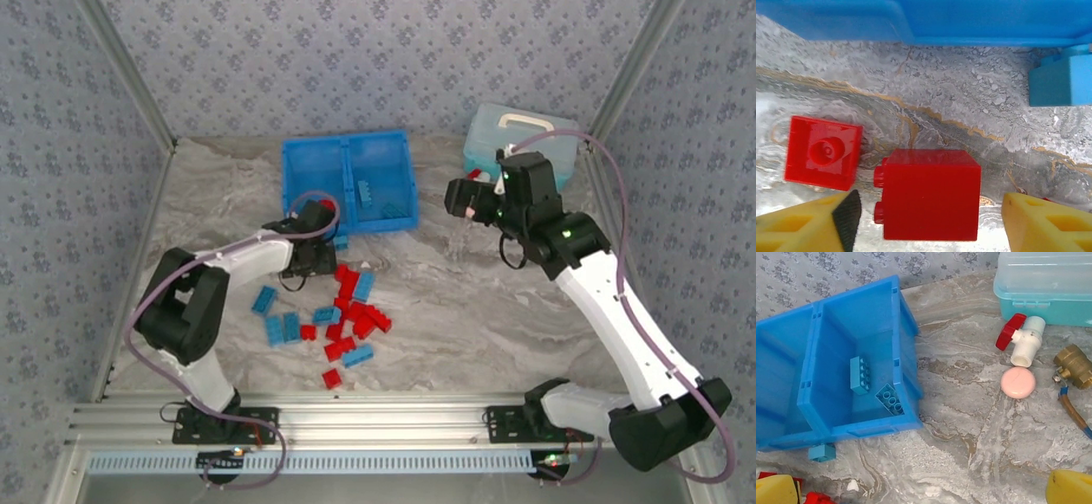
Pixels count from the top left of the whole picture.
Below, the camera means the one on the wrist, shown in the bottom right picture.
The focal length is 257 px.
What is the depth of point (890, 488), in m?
0.39
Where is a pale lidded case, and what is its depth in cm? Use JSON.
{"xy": [1062, 275], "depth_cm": 32.6}
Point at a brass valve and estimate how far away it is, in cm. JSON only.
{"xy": [1076, 364], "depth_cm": 34.6}
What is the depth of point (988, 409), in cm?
39.3
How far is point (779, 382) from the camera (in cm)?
51.4
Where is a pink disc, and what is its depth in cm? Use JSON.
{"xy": [1018, 382], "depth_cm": 37.5}
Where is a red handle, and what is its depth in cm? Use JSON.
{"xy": [1010, 332], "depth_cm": 38.9}
